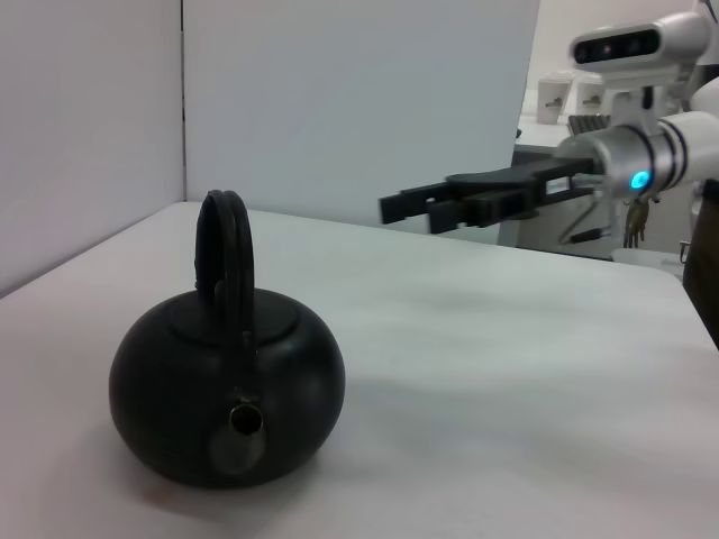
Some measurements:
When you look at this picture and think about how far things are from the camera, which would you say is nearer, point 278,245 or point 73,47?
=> point 73,47
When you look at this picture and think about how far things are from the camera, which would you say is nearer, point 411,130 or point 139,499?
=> point 139,499
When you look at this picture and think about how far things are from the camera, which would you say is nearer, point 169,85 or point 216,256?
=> point 216,256
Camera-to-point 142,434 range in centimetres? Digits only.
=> 36.1
